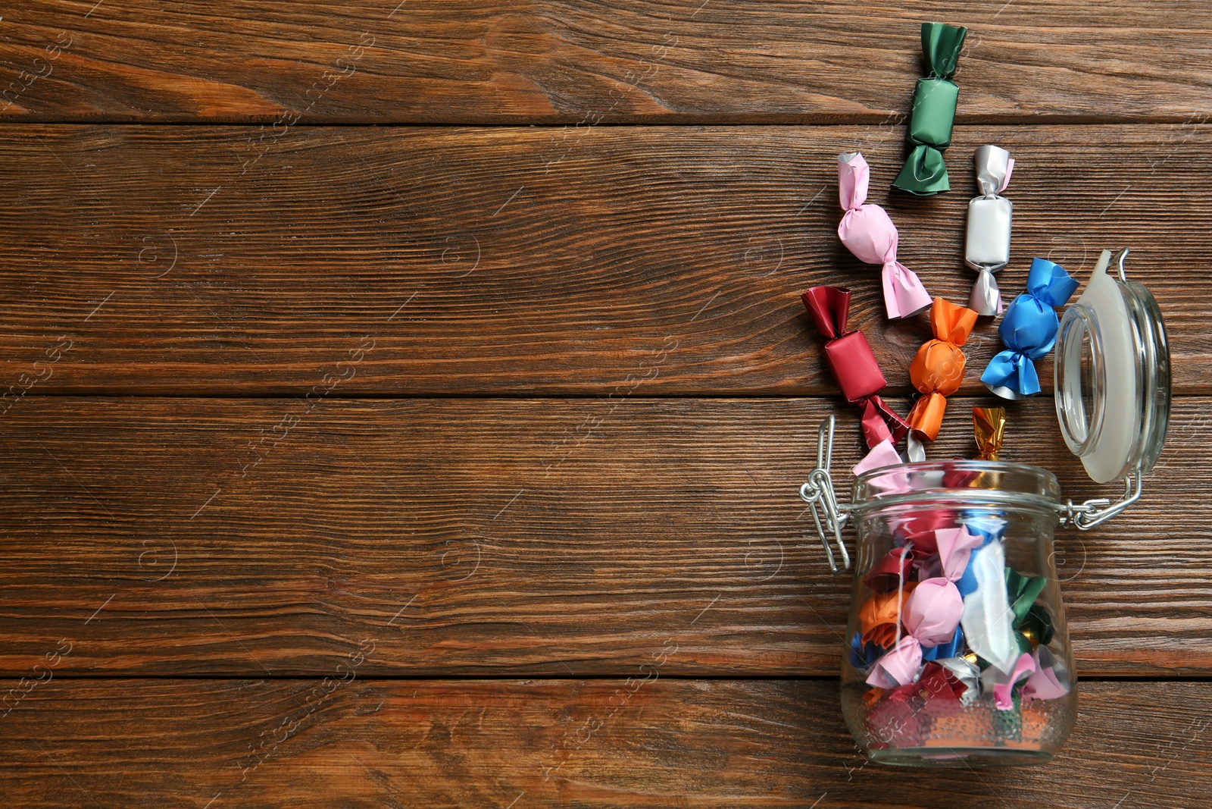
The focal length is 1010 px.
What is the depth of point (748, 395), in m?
0.475
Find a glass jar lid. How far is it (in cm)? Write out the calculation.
Location: (1113, 374)
Opposite edges: (1108, 250), (1115, 478)
Apparent size = sqrt((1115 - 1108)^2 + (478 - 250)^2) = 228 px
Actual size ≈ 9.6 cm
Distance from the camera = focal length * actual size / apparent size = 1010 * 9.6 / 228 = 42.5 cm
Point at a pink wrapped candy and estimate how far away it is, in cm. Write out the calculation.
Location: (876, 238)
Opposite edges: (838, 155), (910, 315)
Apparent size = sqrt((910 - 838)^2 + (315 - 155)^2) = 175 px
Actual size ≈ 8.0 cm
Distance from the camera = focal length * actual size / apparent size = 1010 * 8.0 / 175 = 46.2 cm
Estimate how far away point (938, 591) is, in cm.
40.7
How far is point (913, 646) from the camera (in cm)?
40.8
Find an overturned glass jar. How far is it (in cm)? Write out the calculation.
Location: (989, 554)
Opposite edges: (876, 758), (1138, 285)
Apparent size = sqrt((1138 - 876)^2 + (758 - 285)^2) = 541 px
Actual size ≈ 22.2 cm
Distance from the camera = focal length * actual size / apparent size = 1010 * 22.2 / 541 = 41.4 cm
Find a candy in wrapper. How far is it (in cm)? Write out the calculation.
Location: (932, 111)
Opposite edges: (920, 195), (945, 26)
Apparent size = sqrt((945 - 920)^2 + (195 - 26)^2) = 171 px
Actual size ≈ 7.9 cm
Distance from the camera = focal length * actual size / apparent size = 1010 * 7.9 / 171 = 46.7 cm
